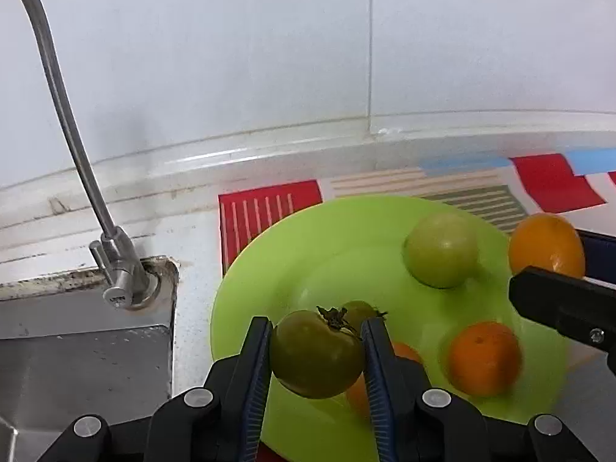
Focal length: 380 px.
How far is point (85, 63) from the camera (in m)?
0.243
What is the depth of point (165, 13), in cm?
23.7
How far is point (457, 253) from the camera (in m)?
0.228
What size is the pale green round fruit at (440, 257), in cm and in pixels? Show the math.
Actual size ≈ 5.0 cm
Edges: (436, 213), (444, 288)
Size in pixels = √((444 − 436)² + (288 − 213)²) = 75 px
